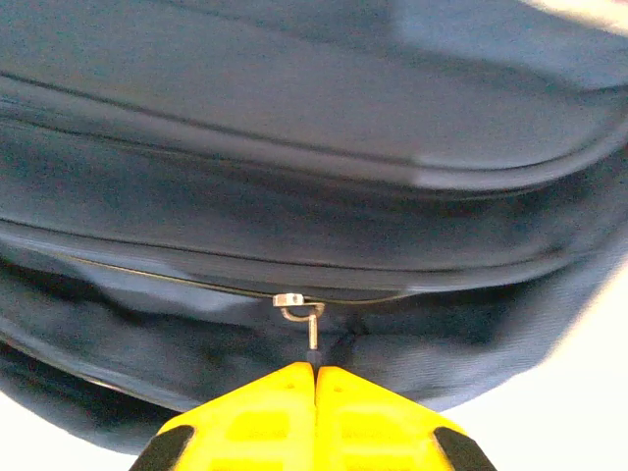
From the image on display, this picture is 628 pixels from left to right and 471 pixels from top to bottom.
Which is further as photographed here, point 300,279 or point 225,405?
point 300,279

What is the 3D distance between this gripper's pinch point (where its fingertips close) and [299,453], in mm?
37

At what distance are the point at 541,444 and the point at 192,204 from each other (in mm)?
186

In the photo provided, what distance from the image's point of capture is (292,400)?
7.3 centimetres

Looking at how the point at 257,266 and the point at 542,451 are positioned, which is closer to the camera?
the point at 257,266

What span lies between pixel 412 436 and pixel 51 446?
0.720 ft

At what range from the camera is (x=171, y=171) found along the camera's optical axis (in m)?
0.12

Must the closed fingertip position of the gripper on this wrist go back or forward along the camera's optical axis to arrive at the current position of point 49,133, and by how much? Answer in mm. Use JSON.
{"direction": "forward", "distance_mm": 28}

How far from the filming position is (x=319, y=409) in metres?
0.07

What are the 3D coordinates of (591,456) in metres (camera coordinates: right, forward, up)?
(0.125, 0.173, -0.098)

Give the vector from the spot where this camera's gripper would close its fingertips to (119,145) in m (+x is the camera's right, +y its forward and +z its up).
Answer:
(-0.062, 0.027, 0.065)

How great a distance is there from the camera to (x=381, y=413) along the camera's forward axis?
0.07m

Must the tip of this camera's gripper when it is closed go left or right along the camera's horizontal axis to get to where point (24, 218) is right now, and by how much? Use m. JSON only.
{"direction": "left", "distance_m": 0.089}

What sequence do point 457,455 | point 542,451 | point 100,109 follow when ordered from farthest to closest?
1. point 542,451
2. point 100,109
3. point 457,455

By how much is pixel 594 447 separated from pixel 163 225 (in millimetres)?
207

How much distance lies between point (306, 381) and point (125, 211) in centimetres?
7.8

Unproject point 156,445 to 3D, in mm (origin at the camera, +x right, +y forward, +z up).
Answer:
(-24, 59, -32)

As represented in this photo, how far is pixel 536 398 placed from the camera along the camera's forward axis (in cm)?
17.9

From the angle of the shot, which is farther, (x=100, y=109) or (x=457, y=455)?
(x=100, y=109)

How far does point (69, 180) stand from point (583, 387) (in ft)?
0.74

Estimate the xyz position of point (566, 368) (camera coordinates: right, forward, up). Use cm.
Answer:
(11.8, 17.8, -6.0)

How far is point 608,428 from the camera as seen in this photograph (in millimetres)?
174

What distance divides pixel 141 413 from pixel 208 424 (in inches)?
4.04

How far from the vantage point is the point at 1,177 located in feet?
0.39

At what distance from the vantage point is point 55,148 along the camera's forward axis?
0.12 metres

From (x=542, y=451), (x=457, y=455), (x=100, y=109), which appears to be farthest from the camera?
(x=542, y=451)

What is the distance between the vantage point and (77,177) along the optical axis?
0.12m
